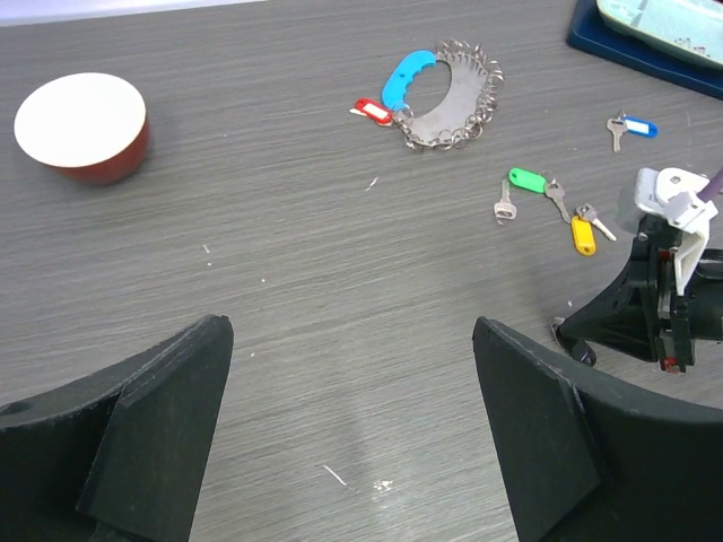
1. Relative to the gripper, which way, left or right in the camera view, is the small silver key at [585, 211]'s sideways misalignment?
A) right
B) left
A
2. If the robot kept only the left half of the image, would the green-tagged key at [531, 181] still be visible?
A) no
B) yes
A
